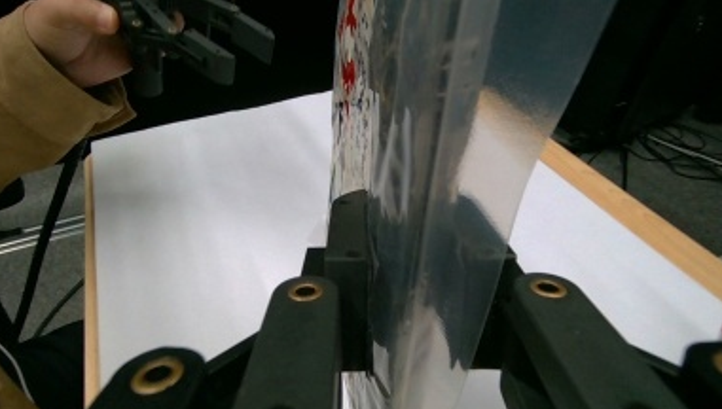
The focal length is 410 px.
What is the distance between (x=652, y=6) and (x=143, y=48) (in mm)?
1483

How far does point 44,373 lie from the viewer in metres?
0.396

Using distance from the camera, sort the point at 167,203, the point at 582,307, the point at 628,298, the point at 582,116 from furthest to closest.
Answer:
1. the point at 582,116
2. the point at 167,203
3. the point at 628,298
4. the point at 582,307

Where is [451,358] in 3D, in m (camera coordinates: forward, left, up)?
(0.072, -0.016, -0.027)

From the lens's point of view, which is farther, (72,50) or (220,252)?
(220,252)

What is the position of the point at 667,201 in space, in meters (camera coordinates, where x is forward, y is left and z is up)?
(1.458, -1.104, 0.010)

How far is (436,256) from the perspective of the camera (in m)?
0.060

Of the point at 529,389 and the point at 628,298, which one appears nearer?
the point at 529,389

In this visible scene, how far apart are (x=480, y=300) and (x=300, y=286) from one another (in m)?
0.031

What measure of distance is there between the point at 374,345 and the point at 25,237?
1.607 metres

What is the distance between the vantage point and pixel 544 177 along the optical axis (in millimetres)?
496

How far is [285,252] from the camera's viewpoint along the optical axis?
1.330ft

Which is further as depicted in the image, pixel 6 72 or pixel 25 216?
pixel 25 216

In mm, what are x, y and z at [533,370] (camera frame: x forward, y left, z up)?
(65, -27, -26)

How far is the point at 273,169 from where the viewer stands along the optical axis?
0.496m

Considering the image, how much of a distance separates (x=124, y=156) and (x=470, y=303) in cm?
54.6

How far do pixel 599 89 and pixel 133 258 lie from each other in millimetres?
1633

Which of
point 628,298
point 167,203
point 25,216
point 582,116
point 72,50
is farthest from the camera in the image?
point 582,116

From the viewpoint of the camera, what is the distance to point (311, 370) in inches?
2.10

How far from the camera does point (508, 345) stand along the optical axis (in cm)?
7.4

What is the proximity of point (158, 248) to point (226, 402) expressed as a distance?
1.265ft

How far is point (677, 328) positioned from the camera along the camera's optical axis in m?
0.352

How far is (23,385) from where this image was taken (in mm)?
382
